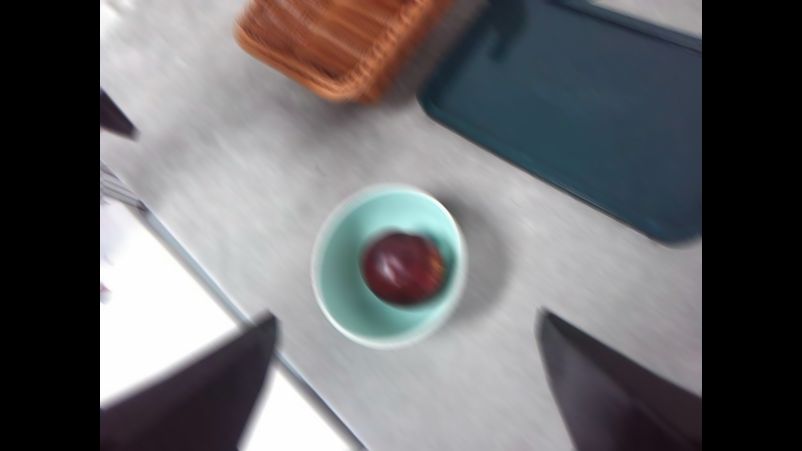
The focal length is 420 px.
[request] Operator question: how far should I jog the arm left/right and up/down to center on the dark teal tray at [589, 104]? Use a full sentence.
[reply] To center the dark teal tray at [589, 104] on the tool axis, the gripper moves 15.0cm right and 3.7cm up.
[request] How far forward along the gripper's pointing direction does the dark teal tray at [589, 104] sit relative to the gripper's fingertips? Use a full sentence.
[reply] Looking down the gripper's axis, the fingertips are behind the dark teal tray at [589, 104] by 26.1cm.
